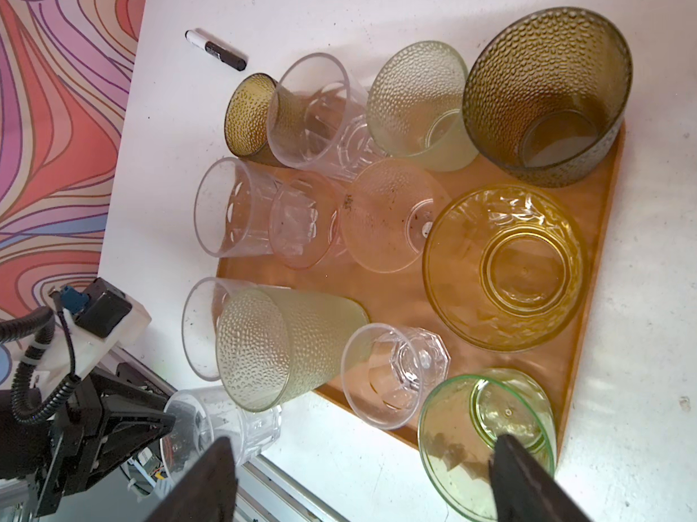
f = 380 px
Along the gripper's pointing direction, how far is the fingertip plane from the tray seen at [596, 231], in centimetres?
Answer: 16.3 cm
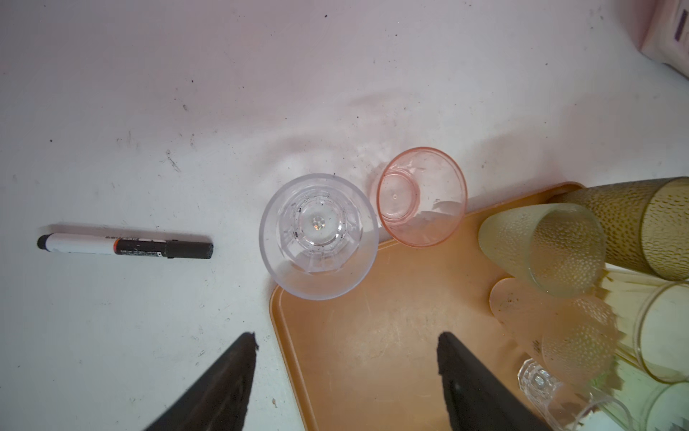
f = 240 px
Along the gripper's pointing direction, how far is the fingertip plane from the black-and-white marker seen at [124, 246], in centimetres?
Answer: 12.7 cm
